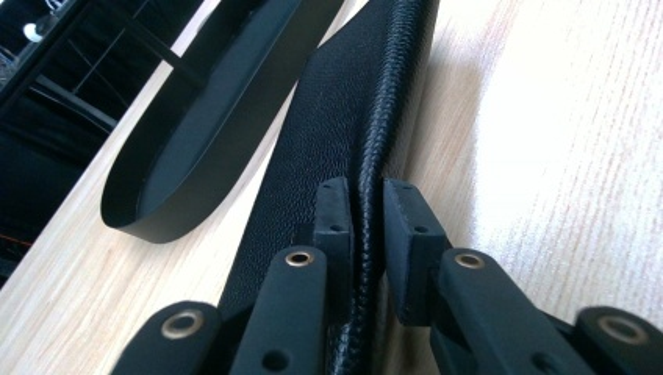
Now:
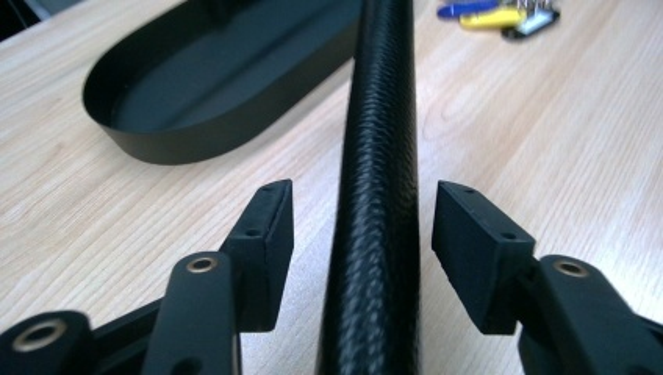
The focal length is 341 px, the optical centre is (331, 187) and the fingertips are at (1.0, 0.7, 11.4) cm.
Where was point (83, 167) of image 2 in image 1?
[123, 264]
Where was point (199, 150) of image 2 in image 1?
[194, 213]
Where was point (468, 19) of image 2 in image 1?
out of view
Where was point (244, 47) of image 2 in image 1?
[221, 101]
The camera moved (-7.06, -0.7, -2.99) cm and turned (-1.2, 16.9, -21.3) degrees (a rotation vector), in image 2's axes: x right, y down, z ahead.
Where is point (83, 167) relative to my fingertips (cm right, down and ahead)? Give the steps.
Match in image 1: (123, 264)
Lens distortion: small
Without the rotation = (123, 264) rotated by (1.2, -16.9, 21.3) degrees = (-67, 152)
Shift in x = -67 - 83 = -150 px
Pixels from centre = -67 - 331 = -398 px
Depth = (focal length · move right - pixels from centre · move ahead) / shift = (341 · (-7.06) - (-398) · (-2.99)) / (-150) = (-2407.46 - 1190.02) / (-150) = -3597.48 / (-150) = 24.0 cm
Right of the camera ≈ -17.7 cm
Down from the camera ≈ -1.4 cm
From the fingertips = (right, down, depth) - fingertips = (-17.7, -1.4, 24.0) - (1.0, 0.7, 11.4) = (-18.7, -2.1, 12.6) cm
Between the fingers? no
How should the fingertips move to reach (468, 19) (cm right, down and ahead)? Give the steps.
Match in image 1: out of view, so can't triangulate
Depth by eye ≈ 26.7 cm
Right of the camera ≈ 10.8 cm
Down from the camera ≈ -13.3 cm
From the fingertips = (right, down, depth) - fingertips = (10.8, -13.3, 26.7) - (1.0, 0.7, 11.4) = (9.8, -14.0, 15.3) cm
Between the fingers? no
